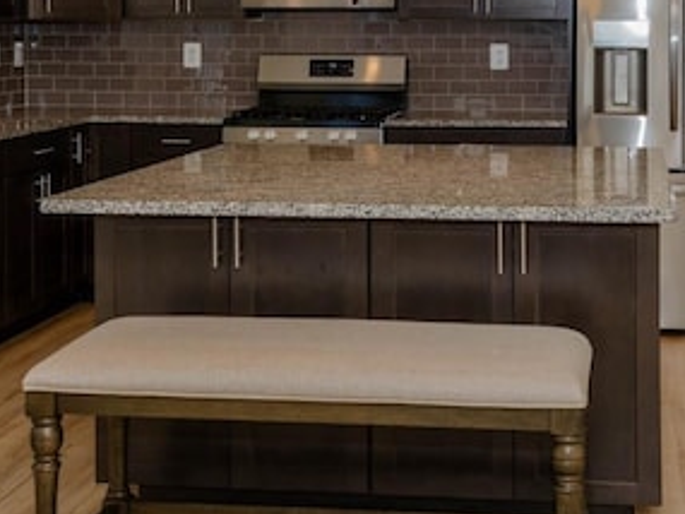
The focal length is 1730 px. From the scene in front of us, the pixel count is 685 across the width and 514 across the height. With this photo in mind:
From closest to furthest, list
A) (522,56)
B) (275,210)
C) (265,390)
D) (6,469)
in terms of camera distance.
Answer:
1. (265,390)
2. (275,210)
3. (6,469)
4. (522,56)

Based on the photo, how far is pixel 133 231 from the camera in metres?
4.33

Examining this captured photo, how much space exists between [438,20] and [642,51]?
3.82 feet

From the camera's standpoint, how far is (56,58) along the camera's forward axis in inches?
333

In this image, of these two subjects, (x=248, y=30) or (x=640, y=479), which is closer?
(x=640, y=479)

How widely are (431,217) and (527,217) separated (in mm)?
219

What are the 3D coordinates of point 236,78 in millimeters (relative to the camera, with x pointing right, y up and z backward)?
(-511, 866, -8347)

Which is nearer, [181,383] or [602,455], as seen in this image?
[181,383]

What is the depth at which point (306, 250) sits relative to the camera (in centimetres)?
431

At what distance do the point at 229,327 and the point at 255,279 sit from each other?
506 millimetres

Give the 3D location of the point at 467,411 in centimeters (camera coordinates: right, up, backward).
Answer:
(24, -30, -340)

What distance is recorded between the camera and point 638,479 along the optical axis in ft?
14.3

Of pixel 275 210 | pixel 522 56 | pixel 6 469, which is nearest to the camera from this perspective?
pixel 275 210

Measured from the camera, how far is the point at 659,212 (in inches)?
159

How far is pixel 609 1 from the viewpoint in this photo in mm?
7226

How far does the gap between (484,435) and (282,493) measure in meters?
0.51

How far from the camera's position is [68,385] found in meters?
3.47

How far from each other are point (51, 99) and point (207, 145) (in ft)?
3.54

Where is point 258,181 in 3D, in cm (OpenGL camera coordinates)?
(-22, 20, -452)

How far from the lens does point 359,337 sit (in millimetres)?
3719

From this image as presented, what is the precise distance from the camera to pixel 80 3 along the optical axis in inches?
302

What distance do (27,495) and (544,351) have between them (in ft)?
5.75

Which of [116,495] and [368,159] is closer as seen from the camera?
[116,495]
